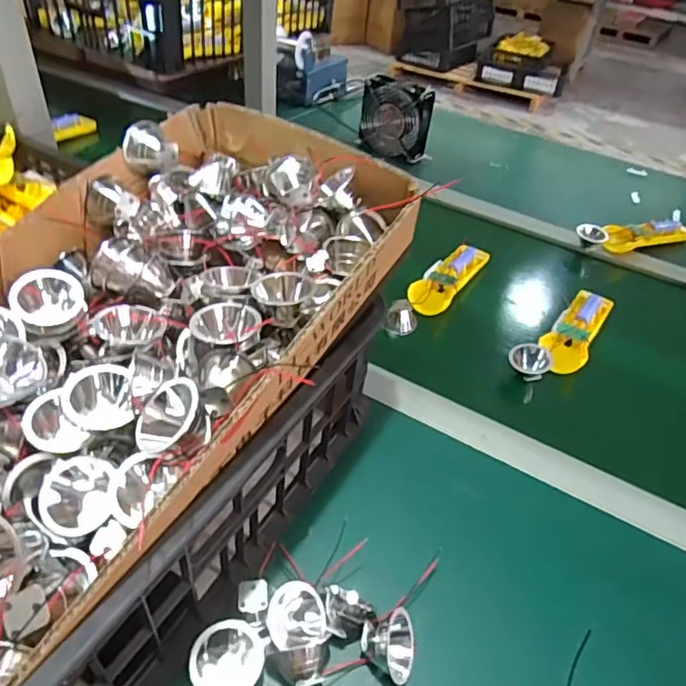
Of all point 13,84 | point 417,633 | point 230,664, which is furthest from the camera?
point 13,84

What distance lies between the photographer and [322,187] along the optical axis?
1.431 ft

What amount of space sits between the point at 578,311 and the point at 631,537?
0.936 ft

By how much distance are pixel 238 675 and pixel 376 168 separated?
0.363m

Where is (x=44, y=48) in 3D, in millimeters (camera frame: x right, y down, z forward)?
(-587, -579, 1083)

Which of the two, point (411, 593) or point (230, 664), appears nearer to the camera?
point (230, 664)

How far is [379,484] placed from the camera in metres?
0.482

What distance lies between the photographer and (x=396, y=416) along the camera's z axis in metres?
0.527

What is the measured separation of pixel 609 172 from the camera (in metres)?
1.010

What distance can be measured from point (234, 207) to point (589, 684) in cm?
42.0

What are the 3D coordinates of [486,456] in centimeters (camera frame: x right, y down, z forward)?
(13.3, 10.5, 50.8)

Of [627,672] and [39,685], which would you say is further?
[627,672]

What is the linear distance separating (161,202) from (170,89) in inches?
31.74

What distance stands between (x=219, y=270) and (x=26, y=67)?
1.244 ft

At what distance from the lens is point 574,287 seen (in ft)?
2.687

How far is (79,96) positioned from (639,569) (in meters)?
1.199

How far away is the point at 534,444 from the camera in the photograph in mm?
529

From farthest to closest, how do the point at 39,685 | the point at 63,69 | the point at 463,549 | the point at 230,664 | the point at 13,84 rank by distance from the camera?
the point at 63,69 > the point at 13,84 > the point at 463,549 > the point at 230,664 > the point at 39,685

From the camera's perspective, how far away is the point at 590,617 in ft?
1.339

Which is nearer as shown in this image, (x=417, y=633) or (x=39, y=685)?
(x=39, y=685)

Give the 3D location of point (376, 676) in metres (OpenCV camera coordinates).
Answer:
(0.022, 0.223, 0.370)

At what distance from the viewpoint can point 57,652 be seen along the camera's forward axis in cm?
24.5

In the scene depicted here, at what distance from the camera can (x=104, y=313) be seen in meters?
0.365
